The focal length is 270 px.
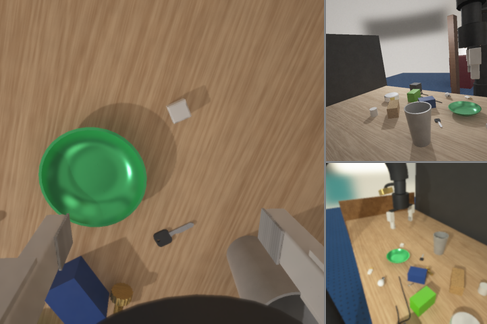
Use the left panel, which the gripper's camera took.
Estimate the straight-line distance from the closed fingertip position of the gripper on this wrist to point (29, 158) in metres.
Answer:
0.212

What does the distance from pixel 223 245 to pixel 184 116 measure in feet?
0.596

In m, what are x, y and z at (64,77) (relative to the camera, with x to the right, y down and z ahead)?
(-0.101, -0.088, 0.270)

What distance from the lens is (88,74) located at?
0.271 meters

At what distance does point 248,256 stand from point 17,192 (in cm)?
27.9

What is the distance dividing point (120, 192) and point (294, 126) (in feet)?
0.698

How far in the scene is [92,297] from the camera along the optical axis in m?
0.314

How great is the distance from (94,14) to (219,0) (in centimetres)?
12.3

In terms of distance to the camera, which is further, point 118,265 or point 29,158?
point 118,265

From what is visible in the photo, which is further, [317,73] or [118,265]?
[118,265]

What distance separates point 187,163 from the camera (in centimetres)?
31.2

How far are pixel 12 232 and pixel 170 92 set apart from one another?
0.837 feet

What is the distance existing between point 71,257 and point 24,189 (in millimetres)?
108

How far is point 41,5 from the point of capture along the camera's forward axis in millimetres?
248

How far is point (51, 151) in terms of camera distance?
274mm

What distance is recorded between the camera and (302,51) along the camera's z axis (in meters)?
0.286

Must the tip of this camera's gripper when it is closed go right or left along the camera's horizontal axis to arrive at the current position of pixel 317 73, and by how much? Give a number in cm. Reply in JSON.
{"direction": "right", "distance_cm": 16.4}

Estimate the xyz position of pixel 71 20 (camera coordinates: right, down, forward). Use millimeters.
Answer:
(-89, -138, 254)

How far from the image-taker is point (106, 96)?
11.02 inches

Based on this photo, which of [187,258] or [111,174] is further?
[187,258]

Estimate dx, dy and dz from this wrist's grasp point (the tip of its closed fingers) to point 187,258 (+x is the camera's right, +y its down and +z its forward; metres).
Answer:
(0.031, 0.092, 0.205)

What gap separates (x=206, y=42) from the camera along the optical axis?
0.897ft

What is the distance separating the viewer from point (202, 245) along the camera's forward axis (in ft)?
1.146

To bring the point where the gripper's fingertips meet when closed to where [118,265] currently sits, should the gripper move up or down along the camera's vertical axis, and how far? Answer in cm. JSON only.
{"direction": "down", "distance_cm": 10.0}

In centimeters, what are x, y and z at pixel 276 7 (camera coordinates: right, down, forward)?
(11.3, -15.2, 27.0)
